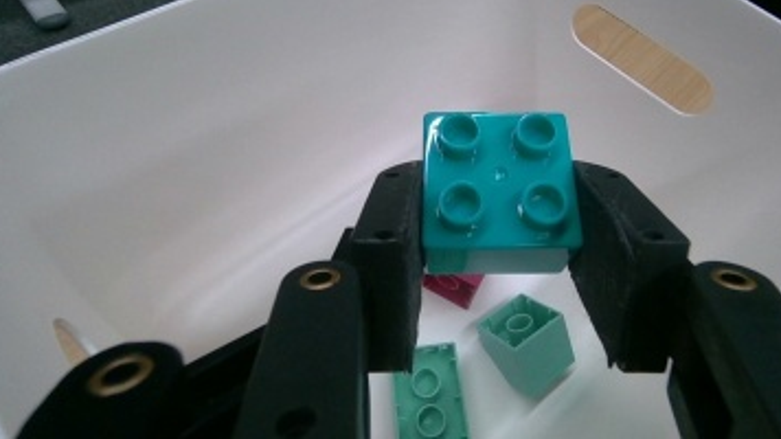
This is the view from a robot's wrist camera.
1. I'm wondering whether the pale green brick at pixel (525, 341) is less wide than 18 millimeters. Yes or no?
No
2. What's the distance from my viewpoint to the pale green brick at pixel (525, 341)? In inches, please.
It's about 8.5 inches away.
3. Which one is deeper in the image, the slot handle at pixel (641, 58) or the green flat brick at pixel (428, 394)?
The more distant is the slot handle.
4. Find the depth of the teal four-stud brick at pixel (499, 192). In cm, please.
It's 9.9 centimeters away.
